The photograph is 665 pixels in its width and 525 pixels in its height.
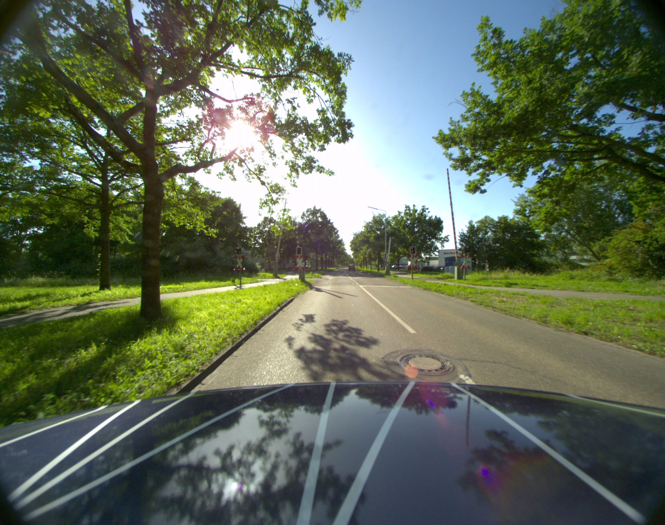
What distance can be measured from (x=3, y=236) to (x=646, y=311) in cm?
6066

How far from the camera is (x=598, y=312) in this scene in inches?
257

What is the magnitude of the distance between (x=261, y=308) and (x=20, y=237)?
5198cm

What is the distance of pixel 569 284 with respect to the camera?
1515cm

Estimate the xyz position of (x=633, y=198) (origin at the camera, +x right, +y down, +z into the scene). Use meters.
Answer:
(10.15, -2.27, 7.91)

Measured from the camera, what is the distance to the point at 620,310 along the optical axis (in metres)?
7.12

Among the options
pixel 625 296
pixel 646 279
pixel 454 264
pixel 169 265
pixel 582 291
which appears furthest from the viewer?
pixel 454 264

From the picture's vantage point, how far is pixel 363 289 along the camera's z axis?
13.5 m

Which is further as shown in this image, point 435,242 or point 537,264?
point 435,242

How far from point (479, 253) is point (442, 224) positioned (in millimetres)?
12959

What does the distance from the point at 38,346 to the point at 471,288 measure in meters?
16.5

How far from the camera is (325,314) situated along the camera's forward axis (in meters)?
7.50

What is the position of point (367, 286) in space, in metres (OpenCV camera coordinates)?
(2.20, 1.41, 15.41)

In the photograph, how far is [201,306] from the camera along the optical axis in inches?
330

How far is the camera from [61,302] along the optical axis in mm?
9108

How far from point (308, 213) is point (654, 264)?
149 feet

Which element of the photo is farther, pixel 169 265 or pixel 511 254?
pixel 511 254

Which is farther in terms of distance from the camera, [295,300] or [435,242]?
[435,242]

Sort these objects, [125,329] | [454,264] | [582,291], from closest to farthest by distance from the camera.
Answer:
[125,329]
[582,291]
[454,264]

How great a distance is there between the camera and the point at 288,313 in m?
7.93

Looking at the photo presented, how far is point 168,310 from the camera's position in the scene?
24.1 feet

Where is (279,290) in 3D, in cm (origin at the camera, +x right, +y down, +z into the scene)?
(-314, 145, 1334)

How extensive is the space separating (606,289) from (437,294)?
8.80 metres
